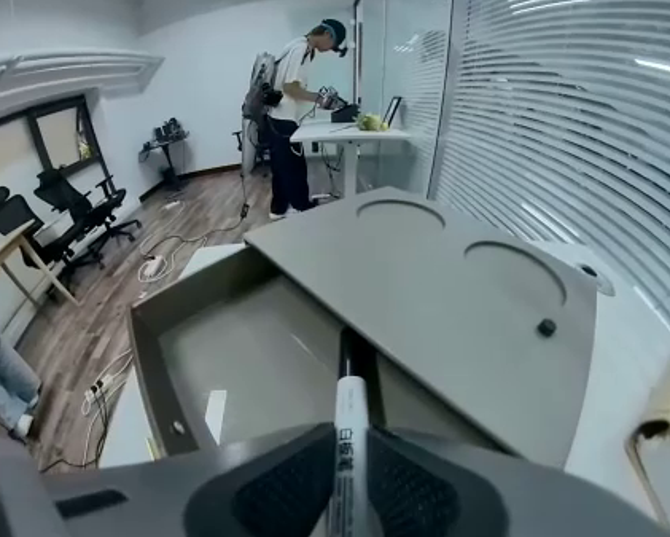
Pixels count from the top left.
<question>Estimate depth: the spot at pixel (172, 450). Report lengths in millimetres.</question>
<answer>It's roughly 76 mm from the lens.</answer>
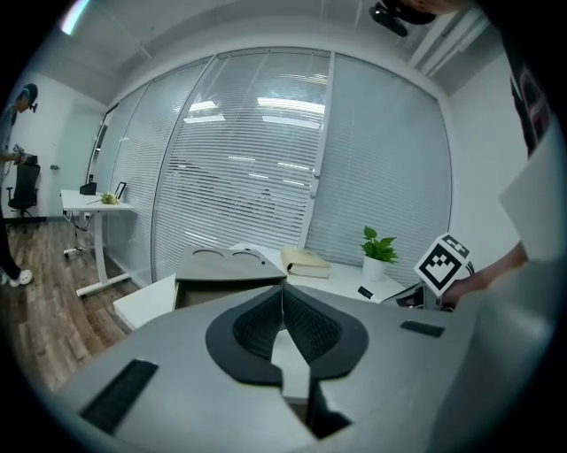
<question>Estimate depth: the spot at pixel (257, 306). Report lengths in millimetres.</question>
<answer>It's roughly 76 mm from the lens.</answer>
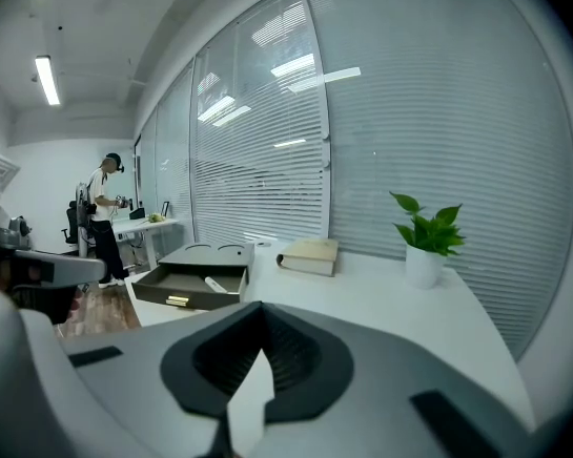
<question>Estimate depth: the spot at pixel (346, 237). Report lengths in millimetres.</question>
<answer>It's roughly 601 mm from the lens.</answer>
